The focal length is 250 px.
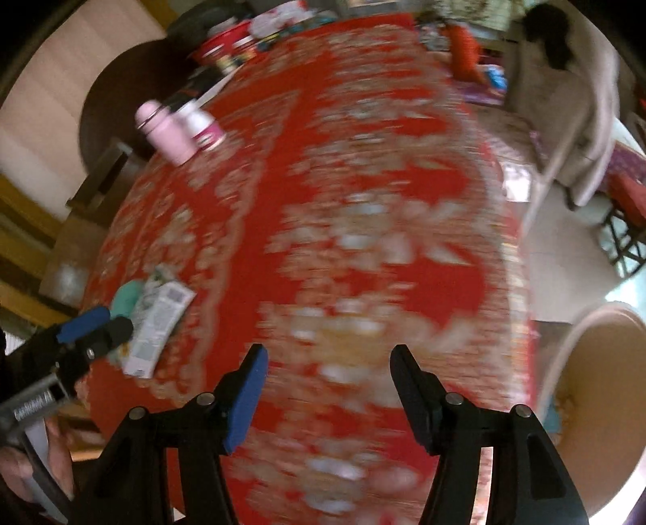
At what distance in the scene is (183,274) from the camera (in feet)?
0.849

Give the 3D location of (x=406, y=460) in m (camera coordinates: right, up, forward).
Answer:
(0.052, -0.110, 0.123)

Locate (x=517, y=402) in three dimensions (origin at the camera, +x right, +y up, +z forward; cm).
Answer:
(12.7, -7.6, 11.4)

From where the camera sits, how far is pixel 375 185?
213 millimetres

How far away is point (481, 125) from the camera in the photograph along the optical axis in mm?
541

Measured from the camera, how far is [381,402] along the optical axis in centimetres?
14.5

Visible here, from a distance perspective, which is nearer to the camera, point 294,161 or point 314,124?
point 294,161

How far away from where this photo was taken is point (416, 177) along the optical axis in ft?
0.663

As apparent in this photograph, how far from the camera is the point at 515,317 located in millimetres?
134

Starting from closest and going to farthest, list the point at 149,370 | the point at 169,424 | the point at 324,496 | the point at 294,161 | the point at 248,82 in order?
the point at 169,424 → the point at 324,496 → the point at 149,370 → the point at 294,161 → the point at 248,82

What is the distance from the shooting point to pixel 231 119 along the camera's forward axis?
0.420 metres

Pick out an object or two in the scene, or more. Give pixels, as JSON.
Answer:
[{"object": "round tan bin", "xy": [598, 384]}]

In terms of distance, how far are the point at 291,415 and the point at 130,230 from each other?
19.22 inches

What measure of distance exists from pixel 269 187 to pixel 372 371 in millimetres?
221

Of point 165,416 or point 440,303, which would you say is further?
point 440,303

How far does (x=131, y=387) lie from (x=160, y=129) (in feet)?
1.445

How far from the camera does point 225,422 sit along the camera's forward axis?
0.215 feet

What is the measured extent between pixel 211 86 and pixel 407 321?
1322 mm
